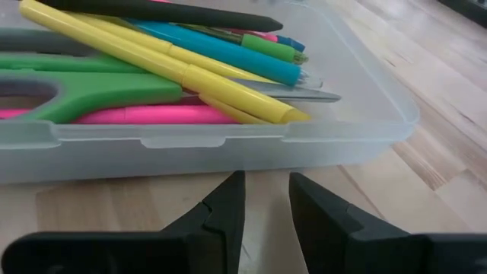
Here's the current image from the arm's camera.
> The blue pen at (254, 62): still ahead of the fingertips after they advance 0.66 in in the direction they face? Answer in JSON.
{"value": true}
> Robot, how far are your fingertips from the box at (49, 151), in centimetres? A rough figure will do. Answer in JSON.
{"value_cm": 8}
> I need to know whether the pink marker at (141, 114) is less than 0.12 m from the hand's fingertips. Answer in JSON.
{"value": true}
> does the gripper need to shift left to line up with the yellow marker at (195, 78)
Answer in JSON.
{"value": true}
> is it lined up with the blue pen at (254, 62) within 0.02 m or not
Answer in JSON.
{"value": false}
